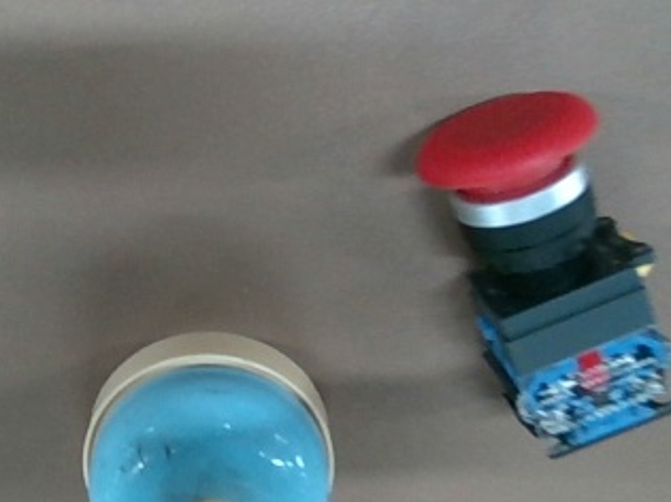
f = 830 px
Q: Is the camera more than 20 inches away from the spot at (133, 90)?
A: no
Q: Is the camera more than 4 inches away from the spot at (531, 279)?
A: yes
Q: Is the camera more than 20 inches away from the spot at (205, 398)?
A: no
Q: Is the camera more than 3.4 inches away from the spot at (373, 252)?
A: yes
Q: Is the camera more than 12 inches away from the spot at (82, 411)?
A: no
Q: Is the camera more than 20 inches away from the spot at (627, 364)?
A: no
